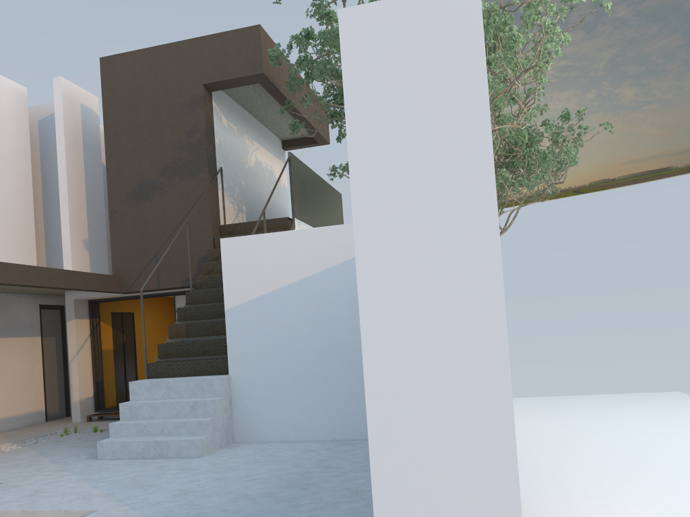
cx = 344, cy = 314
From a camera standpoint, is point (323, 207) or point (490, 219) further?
point (323, 207)

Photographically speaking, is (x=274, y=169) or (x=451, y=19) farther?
(x=274, y=169)

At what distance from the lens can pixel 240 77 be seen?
8848mm

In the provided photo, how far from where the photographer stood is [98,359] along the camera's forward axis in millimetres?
10312

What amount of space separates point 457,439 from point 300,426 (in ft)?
14.8

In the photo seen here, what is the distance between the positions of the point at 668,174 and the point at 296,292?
563 inches

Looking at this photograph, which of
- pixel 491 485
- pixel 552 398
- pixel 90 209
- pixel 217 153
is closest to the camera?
pixel 491 485

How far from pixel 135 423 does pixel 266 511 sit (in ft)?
9.50

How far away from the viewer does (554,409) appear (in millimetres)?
12083

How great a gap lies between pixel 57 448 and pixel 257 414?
2493 millimetres

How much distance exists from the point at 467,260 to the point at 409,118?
0.52 meters

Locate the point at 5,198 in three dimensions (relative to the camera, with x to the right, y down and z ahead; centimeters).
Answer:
(-553, -190, 969)

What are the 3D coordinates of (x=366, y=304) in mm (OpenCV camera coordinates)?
(73, -35, 2039)

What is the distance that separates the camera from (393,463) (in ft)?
6.59

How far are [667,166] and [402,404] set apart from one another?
17.4 m

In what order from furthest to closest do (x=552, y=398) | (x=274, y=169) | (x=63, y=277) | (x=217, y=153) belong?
(x=552, y=398)
(x=274, y=169)
(x=217, y=153)
(x=63, y=277)

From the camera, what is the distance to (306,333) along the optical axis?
6311 millimetres

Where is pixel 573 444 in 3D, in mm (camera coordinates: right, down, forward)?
(3324, 1896, 8670)

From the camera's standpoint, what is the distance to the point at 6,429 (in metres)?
9.36

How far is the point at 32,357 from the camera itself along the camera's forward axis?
10.00 meters

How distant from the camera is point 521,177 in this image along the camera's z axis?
13.2 m

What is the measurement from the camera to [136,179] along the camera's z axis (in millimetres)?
9255

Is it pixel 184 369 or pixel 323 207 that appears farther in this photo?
pixel 323 207
